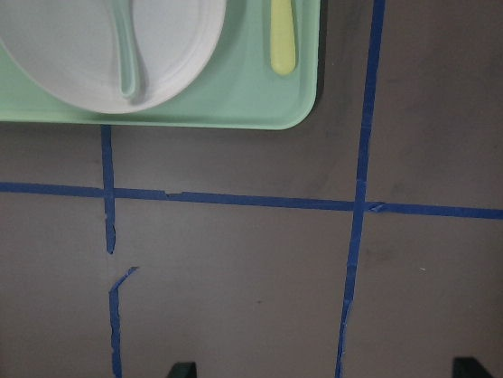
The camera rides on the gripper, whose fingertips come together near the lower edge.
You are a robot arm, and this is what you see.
Q: How much do the fingers need to go left or right to get in line with the plate at column 60, row 41 in cm? Count right as positive.
A: -21.6
Q: Would the plate at column 60, row 41 remain out ahead of the end effector after it moves 50 cm forward? Write 1 for yes and 0 for no.
A: 0
Q: In the picture from the camera on the wrist, what's the up/down difference between the plate at column 60, row 41 and the gripper's direction line in cm? Positive means down.
A: -19.1
